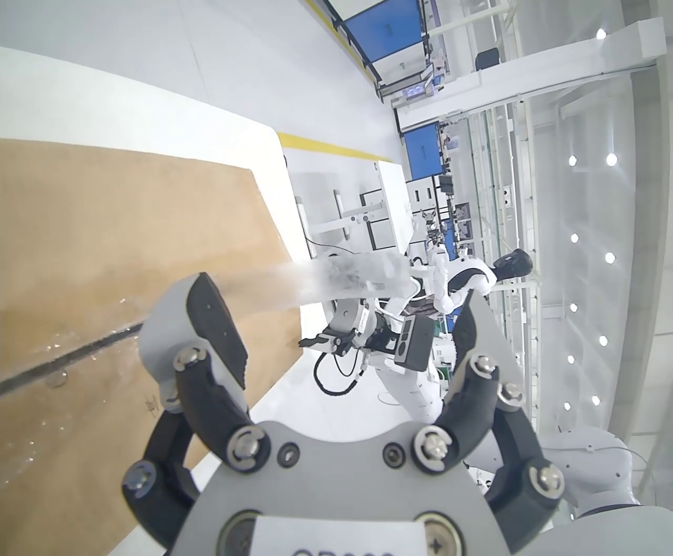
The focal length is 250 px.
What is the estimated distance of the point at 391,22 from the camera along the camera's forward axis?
325.8 cm

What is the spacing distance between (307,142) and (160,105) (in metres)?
1.953

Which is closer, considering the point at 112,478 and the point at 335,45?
the point at 112,478

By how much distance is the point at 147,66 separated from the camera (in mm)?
918

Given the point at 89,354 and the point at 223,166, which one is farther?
the point at 223,166

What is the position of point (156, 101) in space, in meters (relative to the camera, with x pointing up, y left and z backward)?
(0.263, 0.278, -0.352)

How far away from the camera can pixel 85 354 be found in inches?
5.36

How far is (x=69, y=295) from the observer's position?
0.433 feet

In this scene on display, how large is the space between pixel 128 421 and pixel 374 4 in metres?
4.392

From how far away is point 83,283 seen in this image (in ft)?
0.456

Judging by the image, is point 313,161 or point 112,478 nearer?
point 112,478

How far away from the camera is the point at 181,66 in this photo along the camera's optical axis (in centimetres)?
106.5

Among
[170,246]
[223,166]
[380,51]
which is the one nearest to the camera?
[170,246]

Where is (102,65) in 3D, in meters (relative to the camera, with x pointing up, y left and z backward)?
(0.736, 0.833, -0.776)

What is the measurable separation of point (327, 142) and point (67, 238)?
2685 mm

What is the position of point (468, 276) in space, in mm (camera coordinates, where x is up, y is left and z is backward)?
(11, -853, -1700)

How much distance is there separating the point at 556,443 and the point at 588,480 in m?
0.071

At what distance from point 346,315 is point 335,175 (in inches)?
95.62

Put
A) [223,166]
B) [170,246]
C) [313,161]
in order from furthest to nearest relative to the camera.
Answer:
[313,161]
[223,166]
[170,246]

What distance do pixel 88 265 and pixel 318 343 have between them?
0.797 ft

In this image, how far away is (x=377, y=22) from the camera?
10.480 feet

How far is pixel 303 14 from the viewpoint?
228.9 cm

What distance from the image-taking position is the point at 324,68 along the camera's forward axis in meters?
2.623
